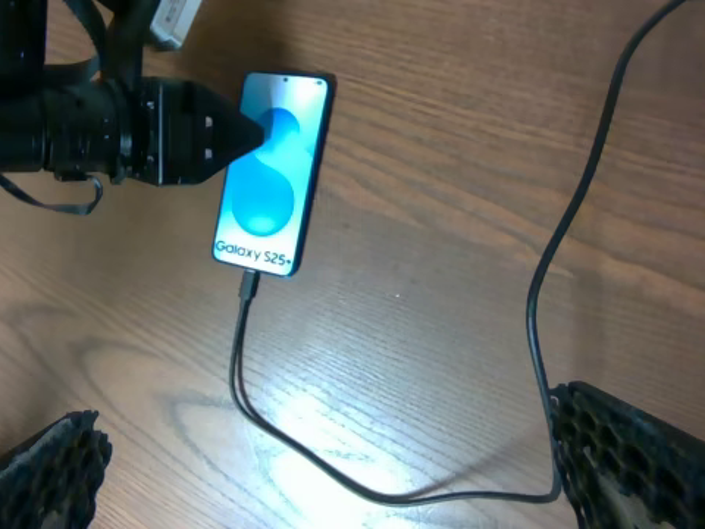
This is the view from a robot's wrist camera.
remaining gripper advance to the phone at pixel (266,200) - 293 mm
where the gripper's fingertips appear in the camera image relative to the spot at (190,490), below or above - above
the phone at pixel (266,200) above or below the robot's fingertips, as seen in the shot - above
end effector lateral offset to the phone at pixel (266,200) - 36 mm to the left
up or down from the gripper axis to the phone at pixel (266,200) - down
